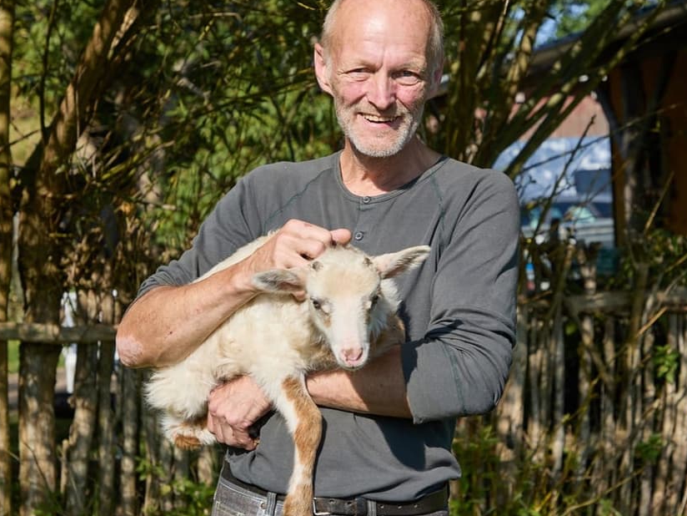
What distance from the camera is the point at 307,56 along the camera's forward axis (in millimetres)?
5935

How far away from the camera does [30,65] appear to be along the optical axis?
758 centimetres

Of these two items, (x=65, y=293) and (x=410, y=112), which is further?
(x=65, y=293)

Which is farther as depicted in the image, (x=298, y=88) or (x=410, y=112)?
(x=298, y=88)

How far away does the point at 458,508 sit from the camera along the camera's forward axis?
5.54 metres

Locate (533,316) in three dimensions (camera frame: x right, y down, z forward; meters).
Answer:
(1.26, 0.38, 6.01)

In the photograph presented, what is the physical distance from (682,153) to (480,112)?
5231 mm

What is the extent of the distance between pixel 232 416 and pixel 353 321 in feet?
1.54

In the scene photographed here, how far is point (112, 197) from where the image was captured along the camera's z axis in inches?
210

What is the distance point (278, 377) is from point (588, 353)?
3912 millimetres

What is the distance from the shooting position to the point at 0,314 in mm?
5210

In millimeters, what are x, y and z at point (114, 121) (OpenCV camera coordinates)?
(-1419, -845, 5652)

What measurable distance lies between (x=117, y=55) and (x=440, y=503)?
3545mm

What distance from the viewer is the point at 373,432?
98.8 inches

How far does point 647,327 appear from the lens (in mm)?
6042

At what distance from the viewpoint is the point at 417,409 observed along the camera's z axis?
2.31 m

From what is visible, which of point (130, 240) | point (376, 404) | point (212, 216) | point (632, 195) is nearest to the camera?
point (376, 404)

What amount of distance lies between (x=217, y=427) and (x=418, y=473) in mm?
642

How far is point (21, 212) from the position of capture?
17.3ft

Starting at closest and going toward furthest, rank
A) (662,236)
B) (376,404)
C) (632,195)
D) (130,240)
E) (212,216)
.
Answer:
(376,404) < (212,216) < (130,240) < (662,236) < (632,195)

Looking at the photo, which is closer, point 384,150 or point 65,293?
point 384,150

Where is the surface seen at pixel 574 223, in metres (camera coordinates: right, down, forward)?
(1.58, -0.24, 6.18)

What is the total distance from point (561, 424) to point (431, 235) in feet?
12.4
